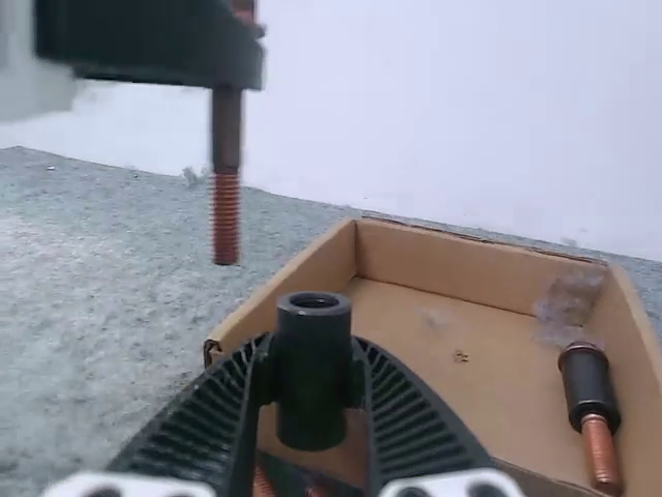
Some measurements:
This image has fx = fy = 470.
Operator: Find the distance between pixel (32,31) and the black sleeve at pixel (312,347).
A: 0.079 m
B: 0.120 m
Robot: A
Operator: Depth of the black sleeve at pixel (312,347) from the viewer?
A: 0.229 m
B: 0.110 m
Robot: B
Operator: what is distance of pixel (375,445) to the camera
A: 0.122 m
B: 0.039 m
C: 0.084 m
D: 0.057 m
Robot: C
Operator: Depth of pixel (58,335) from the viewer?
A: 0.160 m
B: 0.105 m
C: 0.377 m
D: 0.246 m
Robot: D
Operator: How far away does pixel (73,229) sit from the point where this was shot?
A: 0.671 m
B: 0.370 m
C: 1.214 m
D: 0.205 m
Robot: B
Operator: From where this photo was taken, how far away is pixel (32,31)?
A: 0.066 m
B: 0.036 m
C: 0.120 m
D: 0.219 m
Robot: A
